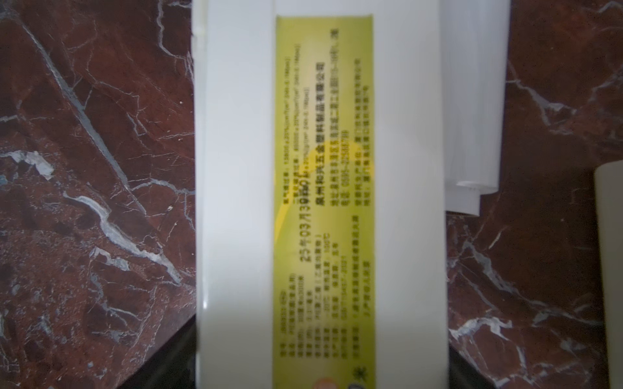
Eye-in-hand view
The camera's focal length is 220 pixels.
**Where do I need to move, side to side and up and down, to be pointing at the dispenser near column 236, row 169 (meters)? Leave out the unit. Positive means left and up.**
[0.021, 0.065]

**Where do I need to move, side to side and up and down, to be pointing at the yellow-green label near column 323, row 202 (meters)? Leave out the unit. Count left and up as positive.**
[-0.005, 0.057]

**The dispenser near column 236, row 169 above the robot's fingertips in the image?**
yes

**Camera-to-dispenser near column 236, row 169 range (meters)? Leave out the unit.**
0.065

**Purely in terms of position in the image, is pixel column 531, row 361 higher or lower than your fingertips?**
lower

